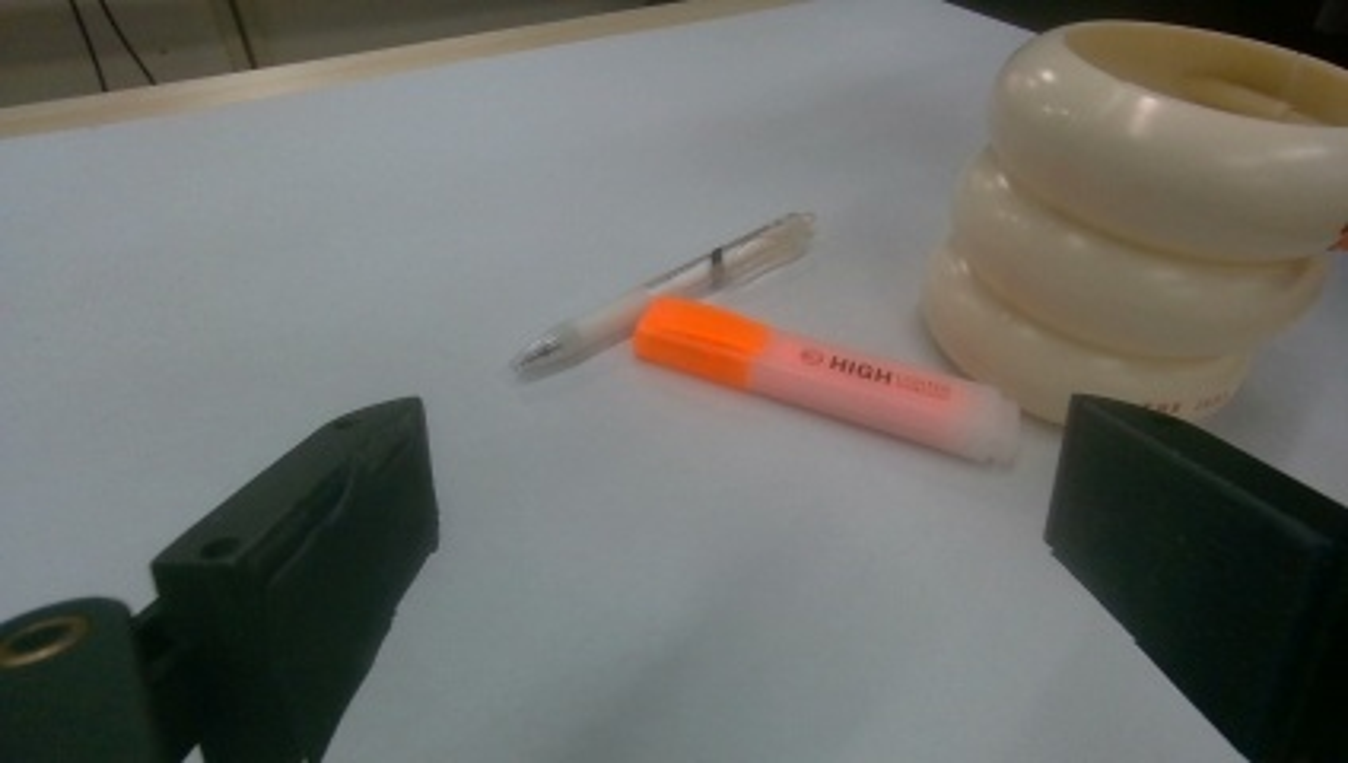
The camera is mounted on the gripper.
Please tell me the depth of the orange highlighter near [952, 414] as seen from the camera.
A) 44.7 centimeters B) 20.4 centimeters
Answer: B) 20.4 centimeters
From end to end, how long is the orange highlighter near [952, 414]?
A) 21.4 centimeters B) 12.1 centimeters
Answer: B) 12.1 centimeters
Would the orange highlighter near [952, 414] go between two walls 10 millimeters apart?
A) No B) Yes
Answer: A) No
